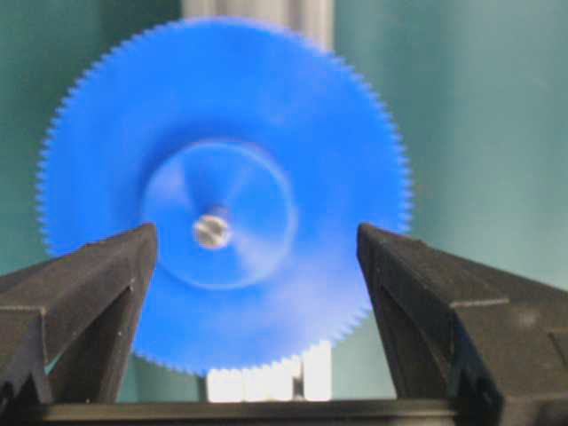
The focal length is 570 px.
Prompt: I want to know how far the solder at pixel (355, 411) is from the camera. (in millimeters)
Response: I can't tell, because I don't see any solder.

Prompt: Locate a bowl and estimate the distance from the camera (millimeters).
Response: This image doesn't seem to have a bowl in it.

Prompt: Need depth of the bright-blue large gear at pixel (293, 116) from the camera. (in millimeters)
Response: 222 millimeters.

